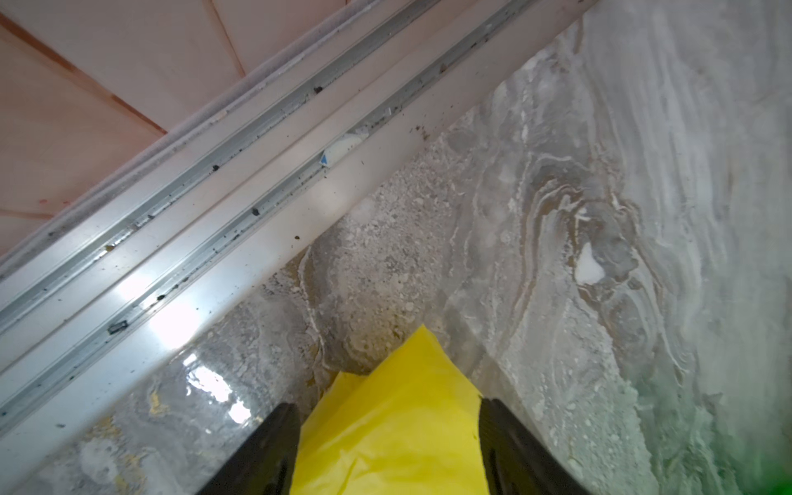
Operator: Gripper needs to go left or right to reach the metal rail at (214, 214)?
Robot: left
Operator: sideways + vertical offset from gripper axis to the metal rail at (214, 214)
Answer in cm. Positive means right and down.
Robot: -8.2, -4.4
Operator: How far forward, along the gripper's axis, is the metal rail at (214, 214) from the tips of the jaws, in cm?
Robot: 6.0
